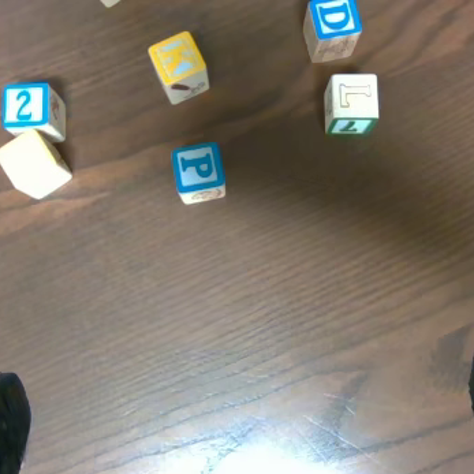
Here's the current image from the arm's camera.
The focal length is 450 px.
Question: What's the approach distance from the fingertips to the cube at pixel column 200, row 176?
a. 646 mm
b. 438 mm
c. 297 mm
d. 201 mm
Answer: d.

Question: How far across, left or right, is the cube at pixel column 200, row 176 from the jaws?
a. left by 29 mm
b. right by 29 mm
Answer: a.

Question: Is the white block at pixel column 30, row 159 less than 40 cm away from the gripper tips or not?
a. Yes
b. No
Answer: a.

